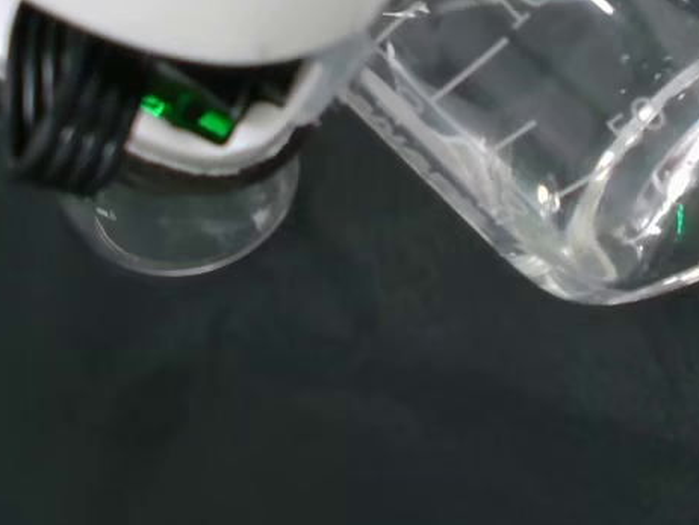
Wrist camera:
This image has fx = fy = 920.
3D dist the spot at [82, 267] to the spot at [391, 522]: 11cm
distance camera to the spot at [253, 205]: 25cm
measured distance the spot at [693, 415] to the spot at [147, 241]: 15cm
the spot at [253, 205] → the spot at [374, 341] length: 5cm
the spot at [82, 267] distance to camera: 25cm
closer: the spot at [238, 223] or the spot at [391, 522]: the spot at [391, 522]
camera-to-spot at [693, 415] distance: 23cm
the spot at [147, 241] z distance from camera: 25cm
